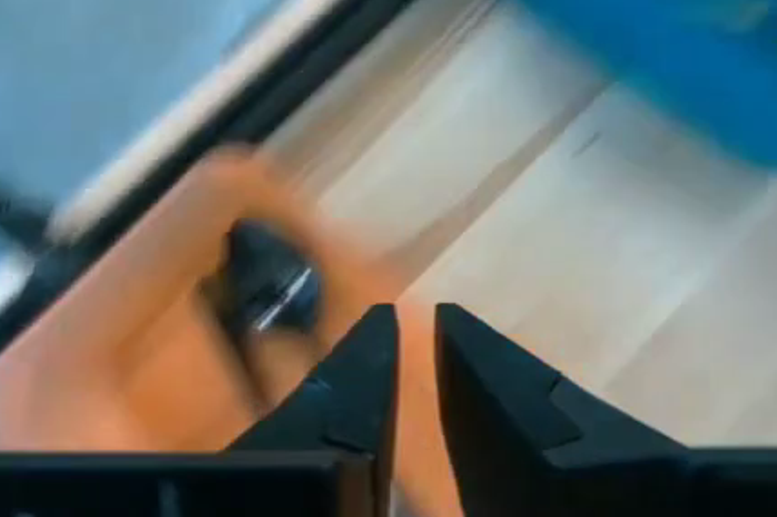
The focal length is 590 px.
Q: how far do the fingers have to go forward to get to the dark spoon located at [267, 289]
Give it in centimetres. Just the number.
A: 14
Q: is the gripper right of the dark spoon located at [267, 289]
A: Yes
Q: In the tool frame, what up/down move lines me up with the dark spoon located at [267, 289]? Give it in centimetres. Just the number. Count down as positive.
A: 6
